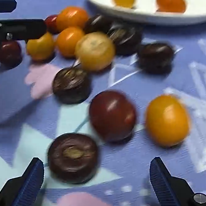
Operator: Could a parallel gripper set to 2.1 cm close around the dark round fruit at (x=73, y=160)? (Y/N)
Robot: N.
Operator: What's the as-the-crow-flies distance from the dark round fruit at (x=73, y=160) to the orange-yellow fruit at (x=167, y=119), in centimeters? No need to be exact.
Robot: 7 cm.
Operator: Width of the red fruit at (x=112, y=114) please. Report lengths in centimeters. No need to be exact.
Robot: 3 cm.
